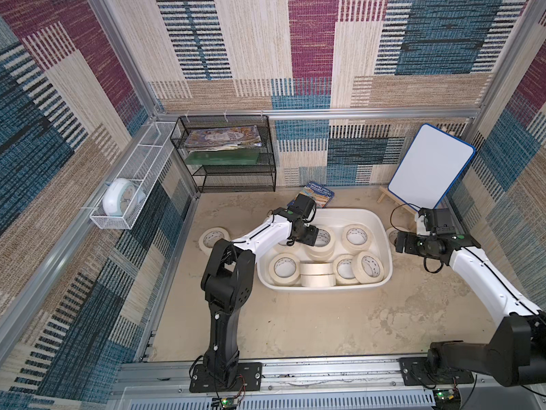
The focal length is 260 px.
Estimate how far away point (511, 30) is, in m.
0.792
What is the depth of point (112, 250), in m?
0.746
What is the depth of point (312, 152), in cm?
113.2
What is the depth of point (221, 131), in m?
0.927
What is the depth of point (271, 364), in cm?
78.3
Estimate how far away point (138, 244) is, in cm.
85.8
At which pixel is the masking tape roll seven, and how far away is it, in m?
(316, 268), 0.871 m
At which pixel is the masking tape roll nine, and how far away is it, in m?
(343, 273), 0.943 m
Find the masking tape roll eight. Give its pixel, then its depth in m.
(306, 279), 0.852 m
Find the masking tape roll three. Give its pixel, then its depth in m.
(356, 238), 1.050 m
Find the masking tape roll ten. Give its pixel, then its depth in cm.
(367, 267), 95.9 cm
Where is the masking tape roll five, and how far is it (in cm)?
(284, 268), 97.3 cm
